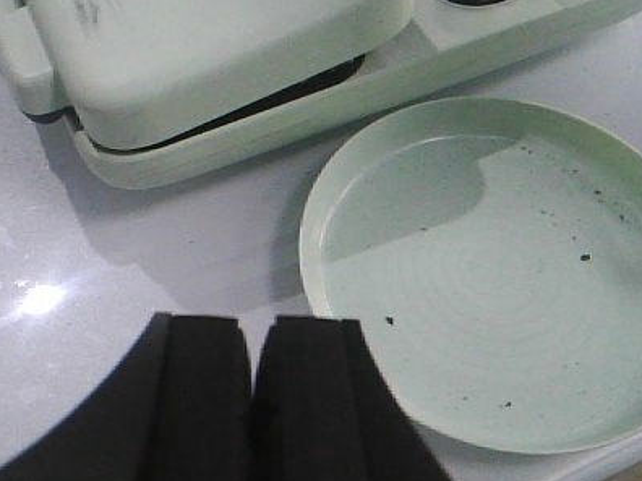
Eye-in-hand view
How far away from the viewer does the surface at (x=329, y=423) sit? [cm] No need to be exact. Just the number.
9
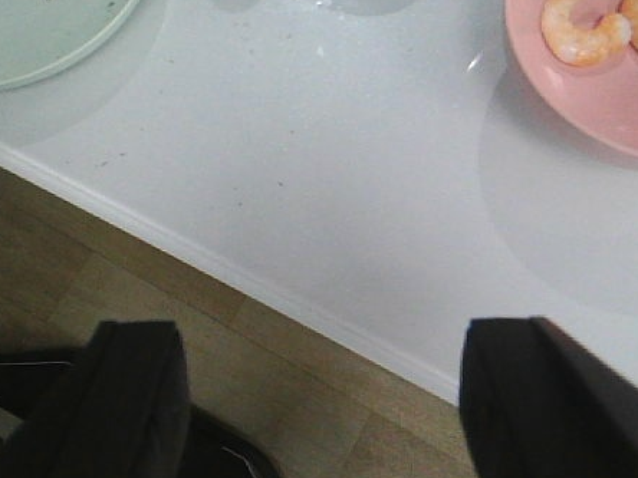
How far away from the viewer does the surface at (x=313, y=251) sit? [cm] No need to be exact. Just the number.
33
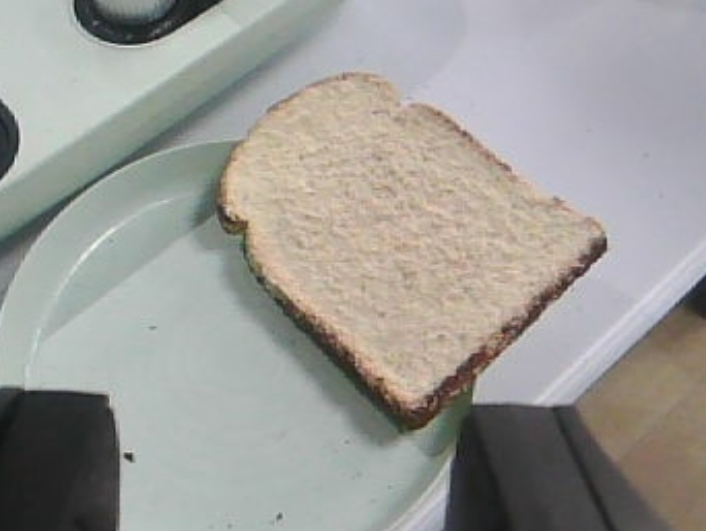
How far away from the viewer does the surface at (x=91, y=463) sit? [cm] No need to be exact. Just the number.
10
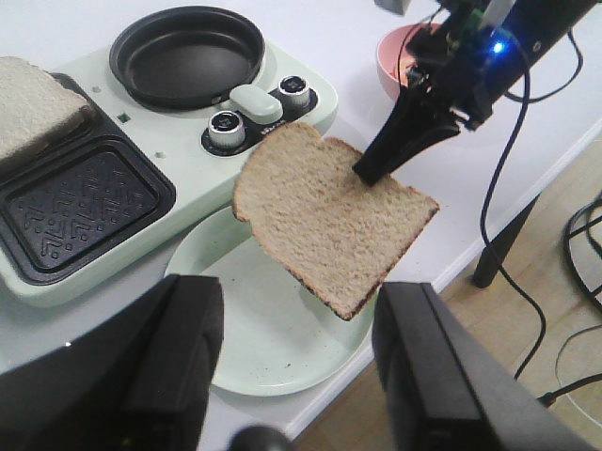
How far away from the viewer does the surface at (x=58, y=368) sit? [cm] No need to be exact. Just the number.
7
